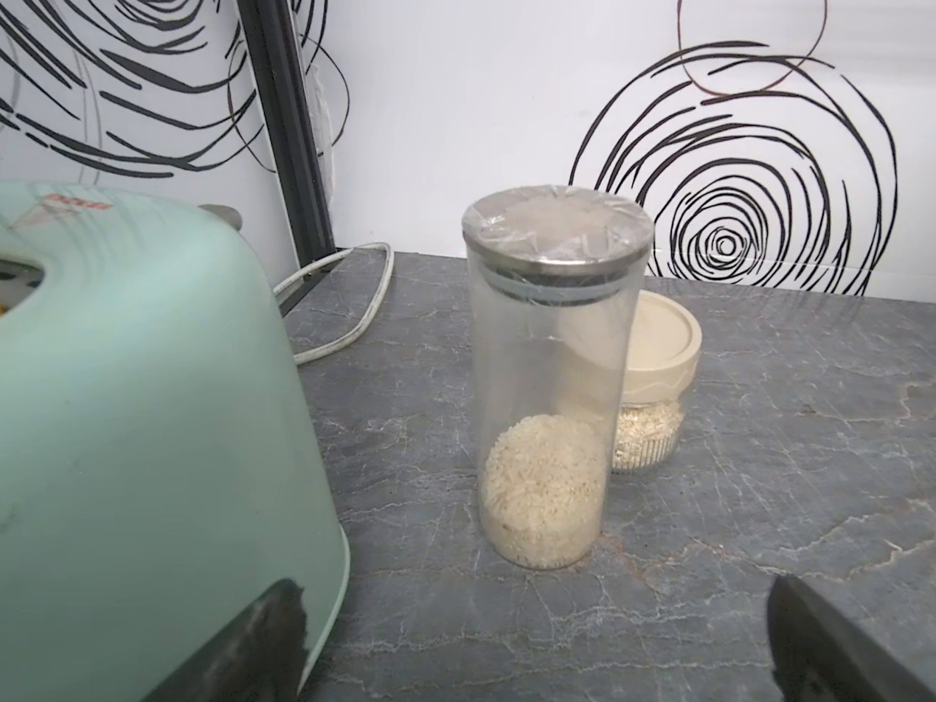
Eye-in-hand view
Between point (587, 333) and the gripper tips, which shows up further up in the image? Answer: Point (587, 333).
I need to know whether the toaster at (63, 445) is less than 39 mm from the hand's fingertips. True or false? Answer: False.
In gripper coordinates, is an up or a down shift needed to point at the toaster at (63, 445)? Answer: Up.
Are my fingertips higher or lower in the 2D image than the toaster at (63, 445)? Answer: Lower.
